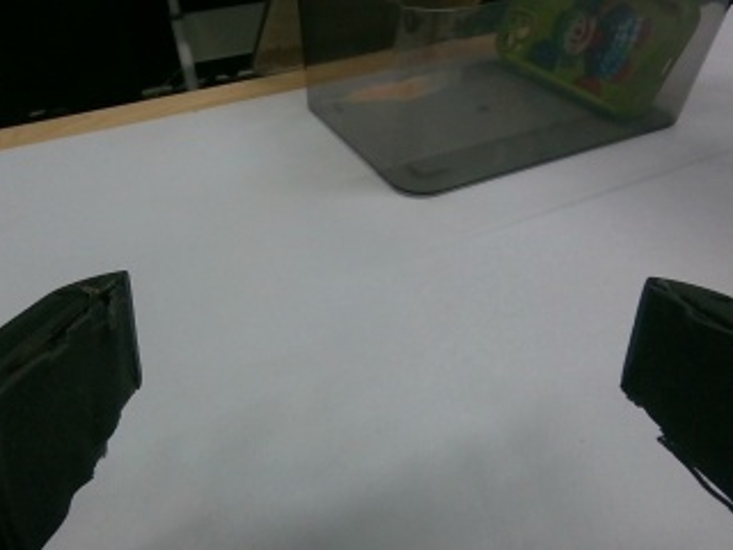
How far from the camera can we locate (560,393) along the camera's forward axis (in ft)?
0.615

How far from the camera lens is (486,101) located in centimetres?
26.2

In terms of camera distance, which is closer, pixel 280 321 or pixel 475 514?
pixel 475 514

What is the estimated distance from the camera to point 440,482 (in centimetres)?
16.1

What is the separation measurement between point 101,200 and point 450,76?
0.208 metres

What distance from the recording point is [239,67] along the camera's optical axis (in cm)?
160.4

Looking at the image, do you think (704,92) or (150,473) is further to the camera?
(704,92)

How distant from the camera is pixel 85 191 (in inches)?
11.45

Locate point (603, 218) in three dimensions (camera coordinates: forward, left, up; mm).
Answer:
(271, -125, 30)

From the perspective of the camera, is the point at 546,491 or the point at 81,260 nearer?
the point at 546,491

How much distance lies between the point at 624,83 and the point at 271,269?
236 mm

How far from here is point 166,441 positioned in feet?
0.555

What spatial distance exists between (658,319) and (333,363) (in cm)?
13.0

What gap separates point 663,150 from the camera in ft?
1.075

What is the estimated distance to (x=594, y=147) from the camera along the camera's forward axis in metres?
0.325

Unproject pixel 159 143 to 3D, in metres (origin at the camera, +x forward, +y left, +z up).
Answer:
(0.339, 0.146, 0.093)

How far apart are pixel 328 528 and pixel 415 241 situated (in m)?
0.146

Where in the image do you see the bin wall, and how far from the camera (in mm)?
[491, 138], 279 mm
